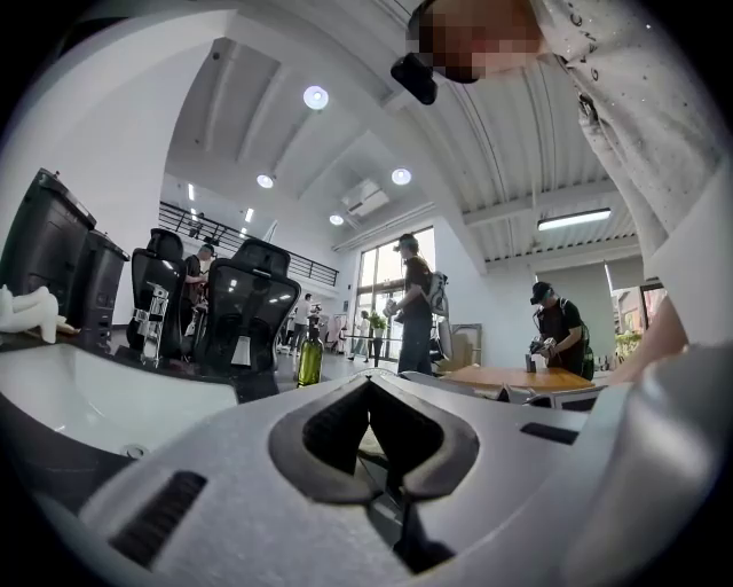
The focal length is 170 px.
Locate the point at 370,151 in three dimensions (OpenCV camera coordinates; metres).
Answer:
(0.061, -3.262, 3.359)

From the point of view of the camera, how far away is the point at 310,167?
3.900 m

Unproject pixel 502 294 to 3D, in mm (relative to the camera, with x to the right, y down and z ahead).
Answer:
(3079, 36, 3385)

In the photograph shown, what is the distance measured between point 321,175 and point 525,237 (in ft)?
16.617

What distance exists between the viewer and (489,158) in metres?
1.480

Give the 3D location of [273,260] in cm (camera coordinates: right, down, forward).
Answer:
(-49.2, -16.5, 82.6)

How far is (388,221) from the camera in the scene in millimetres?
4852

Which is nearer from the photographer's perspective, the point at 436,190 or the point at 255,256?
the point at 255,256

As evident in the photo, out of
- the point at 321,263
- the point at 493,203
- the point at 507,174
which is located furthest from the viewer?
the point at 321,263

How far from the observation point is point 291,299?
95.5cm

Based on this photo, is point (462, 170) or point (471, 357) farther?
point (471, 357)

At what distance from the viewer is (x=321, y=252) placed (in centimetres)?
586.5

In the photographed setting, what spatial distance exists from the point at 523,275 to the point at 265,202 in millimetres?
7137

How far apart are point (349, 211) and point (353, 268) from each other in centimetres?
186.1

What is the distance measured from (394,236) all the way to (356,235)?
1.228m

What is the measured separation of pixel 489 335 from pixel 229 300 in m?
4.403

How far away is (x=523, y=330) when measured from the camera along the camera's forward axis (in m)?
2.909

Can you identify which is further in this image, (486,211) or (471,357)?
(471,357)

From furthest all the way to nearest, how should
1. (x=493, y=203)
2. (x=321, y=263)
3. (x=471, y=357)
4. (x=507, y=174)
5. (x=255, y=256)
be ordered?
1. (x=321, y=263)
2. (x=471, y=357)
3. (x=493, y=203)
4. (x=507, y=174)
5. (x=255, y=256)

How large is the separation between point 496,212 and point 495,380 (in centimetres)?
234.8

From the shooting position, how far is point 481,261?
10.771 ft

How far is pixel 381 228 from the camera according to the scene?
199.64 inches

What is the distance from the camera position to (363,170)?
386.8 cm
